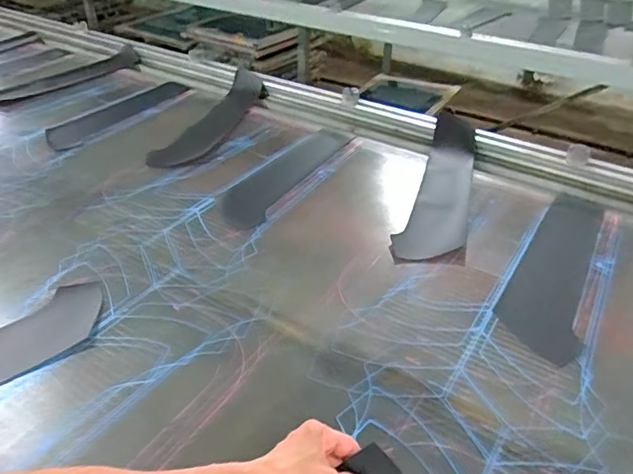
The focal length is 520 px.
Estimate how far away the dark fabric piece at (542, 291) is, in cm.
81.0
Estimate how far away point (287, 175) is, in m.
1.023
